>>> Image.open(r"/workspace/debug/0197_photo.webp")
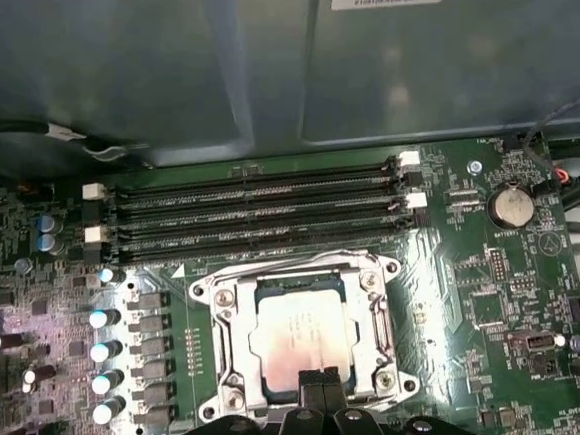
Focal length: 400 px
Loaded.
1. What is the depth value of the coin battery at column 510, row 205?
196 millimetres
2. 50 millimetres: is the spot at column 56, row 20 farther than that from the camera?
yep
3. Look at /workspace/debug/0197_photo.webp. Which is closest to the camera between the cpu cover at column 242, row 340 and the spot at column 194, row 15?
the spot at column 194, row 15
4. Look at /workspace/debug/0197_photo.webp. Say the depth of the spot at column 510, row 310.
192 millimetres
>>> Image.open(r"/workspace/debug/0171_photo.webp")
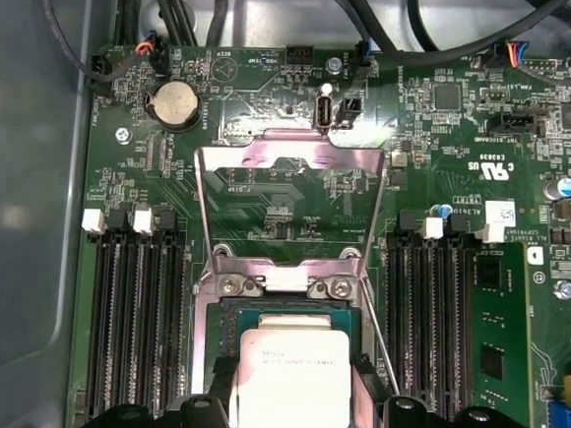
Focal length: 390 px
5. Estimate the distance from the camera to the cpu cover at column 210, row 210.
170 millimetres
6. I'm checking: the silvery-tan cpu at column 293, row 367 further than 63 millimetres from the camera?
yep
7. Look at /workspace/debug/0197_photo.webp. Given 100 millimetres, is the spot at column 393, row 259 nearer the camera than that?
nope
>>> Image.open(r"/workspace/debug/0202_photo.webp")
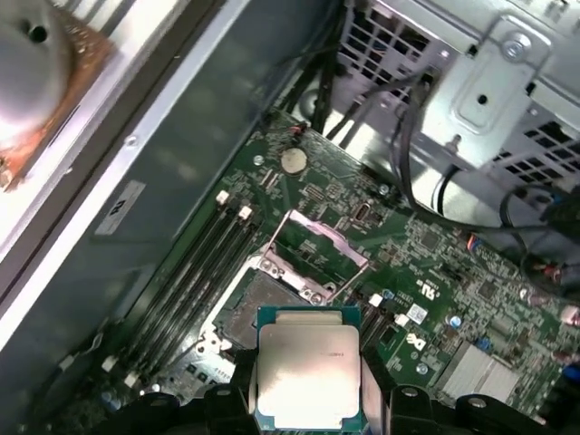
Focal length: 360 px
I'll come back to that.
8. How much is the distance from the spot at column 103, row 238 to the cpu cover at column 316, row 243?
154 millimetres
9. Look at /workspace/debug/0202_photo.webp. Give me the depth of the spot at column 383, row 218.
280 millimetres
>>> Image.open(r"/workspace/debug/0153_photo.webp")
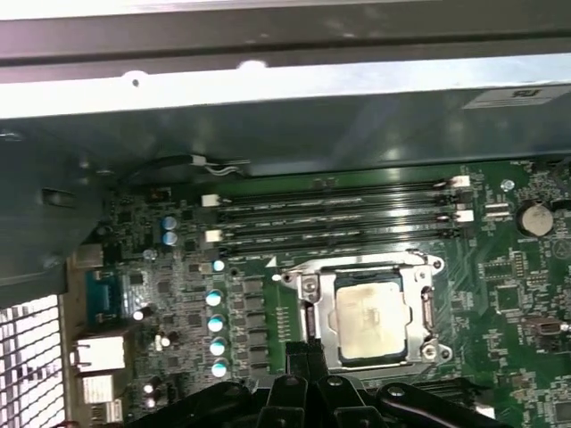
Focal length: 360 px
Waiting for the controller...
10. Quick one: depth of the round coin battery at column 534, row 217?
220 millimetres
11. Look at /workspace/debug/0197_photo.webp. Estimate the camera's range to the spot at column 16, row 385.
179 millimetres
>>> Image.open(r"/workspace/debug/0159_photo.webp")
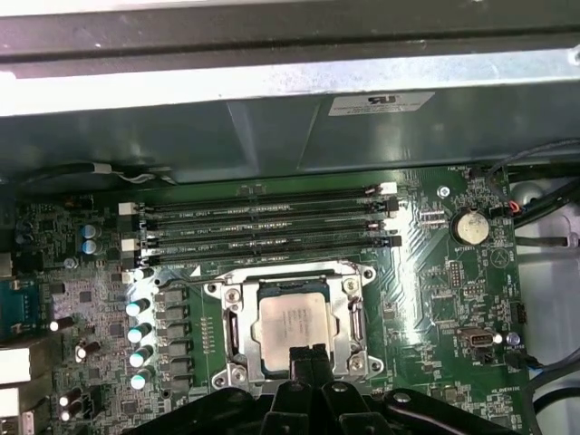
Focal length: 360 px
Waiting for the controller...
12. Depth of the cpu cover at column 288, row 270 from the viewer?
215 millimetres
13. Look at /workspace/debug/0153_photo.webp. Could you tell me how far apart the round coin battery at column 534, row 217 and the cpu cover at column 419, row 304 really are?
93 millimetres
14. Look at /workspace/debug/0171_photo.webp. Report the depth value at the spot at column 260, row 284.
162 millimetres
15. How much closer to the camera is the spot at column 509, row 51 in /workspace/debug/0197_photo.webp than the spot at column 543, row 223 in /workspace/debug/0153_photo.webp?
84 millimetres
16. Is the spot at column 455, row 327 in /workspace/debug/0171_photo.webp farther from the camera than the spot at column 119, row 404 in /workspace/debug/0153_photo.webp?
nope
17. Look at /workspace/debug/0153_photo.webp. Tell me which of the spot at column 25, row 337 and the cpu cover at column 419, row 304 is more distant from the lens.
the cpu cover at column 419, row 304
